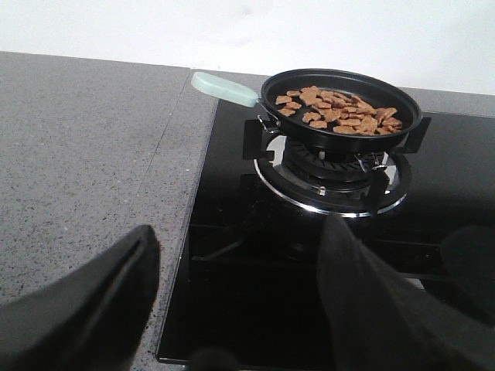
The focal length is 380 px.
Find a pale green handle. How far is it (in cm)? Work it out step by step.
Location: (220, 88)
Opposite edges: (192, 78), (257, 100)
Apparent size = √((257 - 192)² + (100 - 78)²) = 69 px
Real size ≈ 6.3 cm
Distance = focal length × real size / apparent size = 380 × 6.3 / 69 = 34.7 cm
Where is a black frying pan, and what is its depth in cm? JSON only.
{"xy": [379, 93], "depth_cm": 44.8}
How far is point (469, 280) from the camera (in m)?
0.327
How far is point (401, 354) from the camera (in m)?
0.074
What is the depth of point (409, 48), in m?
0.632
